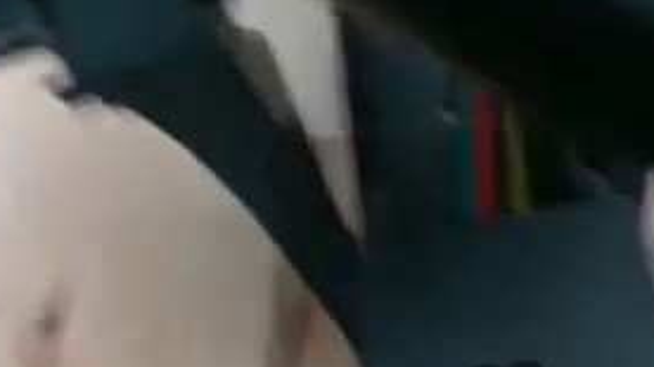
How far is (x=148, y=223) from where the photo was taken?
0.644 ft

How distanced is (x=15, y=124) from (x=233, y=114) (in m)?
0.10

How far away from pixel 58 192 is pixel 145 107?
7.4 cm

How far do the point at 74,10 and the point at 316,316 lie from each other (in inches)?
3.20

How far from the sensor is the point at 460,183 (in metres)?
0.14

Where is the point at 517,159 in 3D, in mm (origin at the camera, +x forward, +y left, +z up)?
(138, -35, 4)

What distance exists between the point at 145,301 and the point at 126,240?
0.71 inches

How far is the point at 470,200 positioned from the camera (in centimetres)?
13.5

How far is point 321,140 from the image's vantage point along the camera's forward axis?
8.01 inches

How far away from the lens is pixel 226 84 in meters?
0.14

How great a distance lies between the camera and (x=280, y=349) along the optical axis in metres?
0.17

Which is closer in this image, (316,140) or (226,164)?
(226,164)

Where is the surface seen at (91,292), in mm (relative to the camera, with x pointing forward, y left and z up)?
(188, 55, -26)

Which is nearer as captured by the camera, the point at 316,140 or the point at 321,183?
the point at 321,183

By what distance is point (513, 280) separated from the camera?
0.12 m

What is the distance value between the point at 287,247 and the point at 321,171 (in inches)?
0.67

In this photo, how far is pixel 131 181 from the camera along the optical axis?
0.670 ft

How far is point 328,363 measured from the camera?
0.555ft

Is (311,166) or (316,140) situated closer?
(311,166)

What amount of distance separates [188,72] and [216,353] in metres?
0.07

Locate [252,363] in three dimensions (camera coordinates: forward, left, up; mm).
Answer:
(172, 16, -40)
